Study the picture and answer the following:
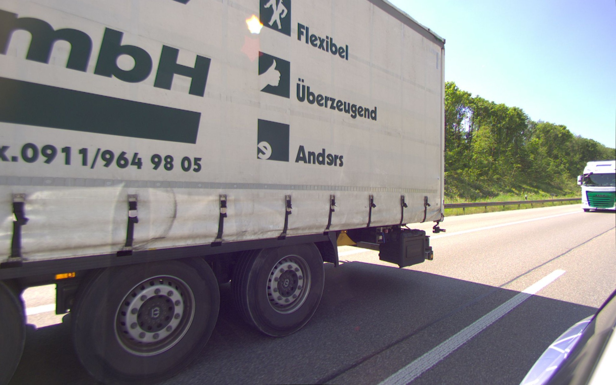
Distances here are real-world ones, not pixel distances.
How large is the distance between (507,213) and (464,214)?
3591mm

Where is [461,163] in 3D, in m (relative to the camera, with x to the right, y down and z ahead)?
(38.32, -5.88, 77.60)

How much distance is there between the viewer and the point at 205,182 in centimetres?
256

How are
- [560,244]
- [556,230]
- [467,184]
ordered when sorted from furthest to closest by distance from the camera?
1. [467,184]
2. [556,230]
3. [560,244]

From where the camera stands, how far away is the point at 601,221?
51.9 feet

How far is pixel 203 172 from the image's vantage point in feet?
9.49

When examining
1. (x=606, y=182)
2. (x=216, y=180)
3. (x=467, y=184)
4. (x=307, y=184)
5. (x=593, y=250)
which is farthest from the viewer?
(x=467, y=184)

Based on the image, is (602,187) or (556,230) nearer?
(556,230)

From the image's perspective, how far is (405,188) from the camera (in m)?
4.52

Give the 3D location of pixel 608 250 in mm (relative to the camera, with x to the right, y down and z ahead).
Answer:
(7762, 1507, 8107)

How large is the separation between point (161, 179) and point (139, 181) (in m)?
0.15

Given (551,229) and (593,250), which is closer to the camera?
(593,250)

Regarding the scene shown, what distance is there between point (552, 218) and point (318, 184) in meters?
20.1

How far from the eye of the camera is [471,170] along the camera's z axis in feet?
234

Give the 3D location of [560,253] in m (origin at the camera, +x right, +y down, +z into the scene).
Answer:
(6.16, 1.50, 7.66)

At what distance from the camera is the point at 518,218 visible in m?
17.7

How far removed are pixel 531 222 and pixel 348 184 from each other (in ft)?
51.6

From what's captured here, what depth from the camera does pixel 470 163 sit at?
255 ft

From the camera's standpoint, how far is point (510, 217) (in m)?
17.9

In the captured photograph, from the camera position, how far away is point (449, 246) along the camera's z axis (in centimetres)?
865

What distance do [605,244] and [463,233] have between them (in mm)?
3652

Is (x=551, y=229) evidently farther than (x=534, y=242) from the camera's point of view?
Yes

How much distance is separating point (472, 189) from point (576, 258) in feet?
199
